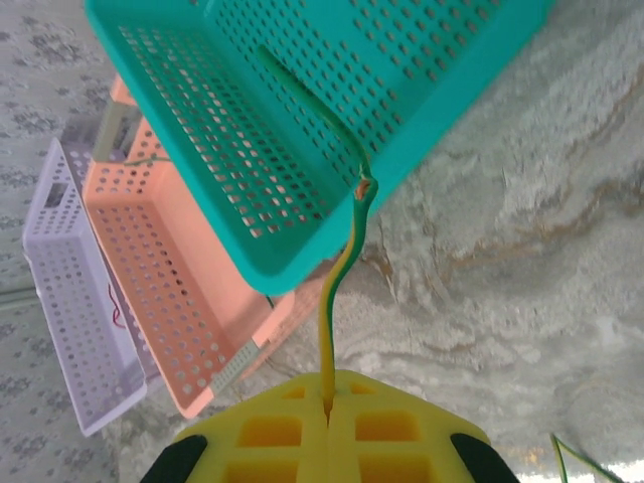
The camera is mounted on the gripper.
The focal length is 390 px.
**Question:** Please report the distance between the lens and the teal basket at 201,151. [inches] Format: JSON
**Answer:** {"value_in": 11.5}

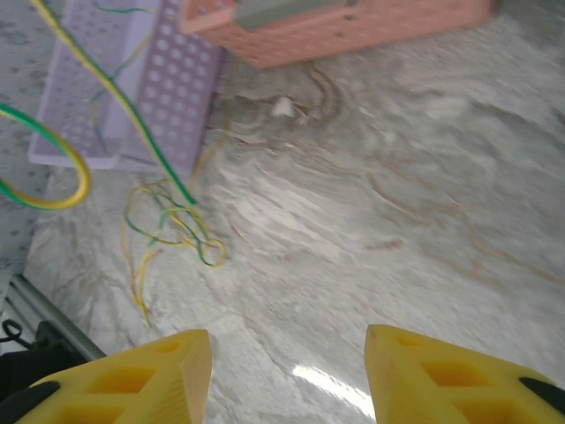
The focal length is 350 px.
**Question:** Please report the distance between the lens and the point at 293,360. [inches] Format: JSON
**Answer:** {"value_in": 9.6}

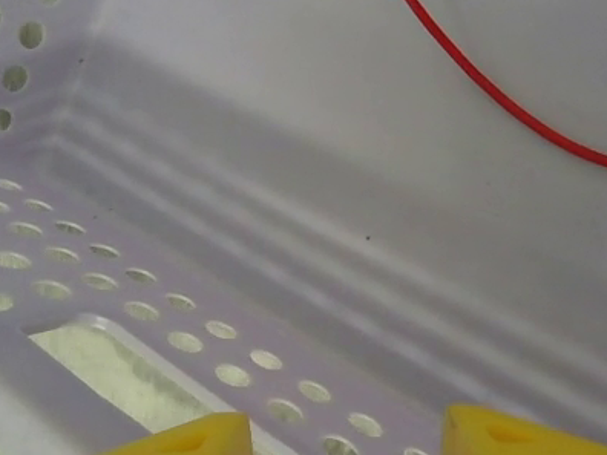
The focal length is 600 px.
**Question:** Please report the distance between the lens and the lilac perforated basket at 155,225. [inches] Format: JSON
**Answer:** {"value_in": 7.7}

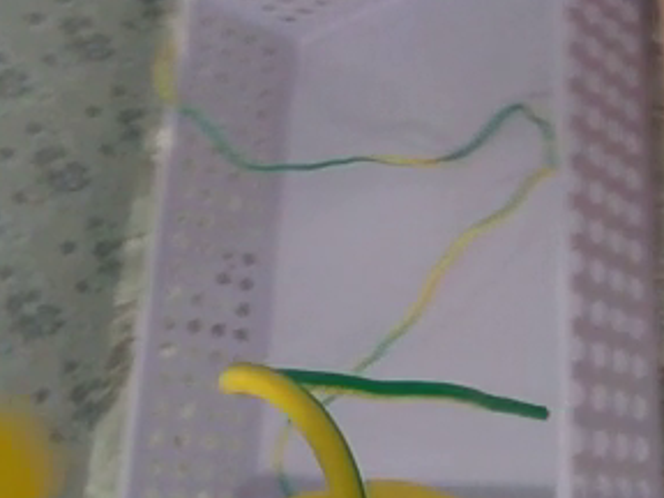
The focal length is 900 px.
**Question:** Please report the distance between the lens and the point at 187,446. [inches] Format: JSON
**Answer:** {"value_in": 18.6}

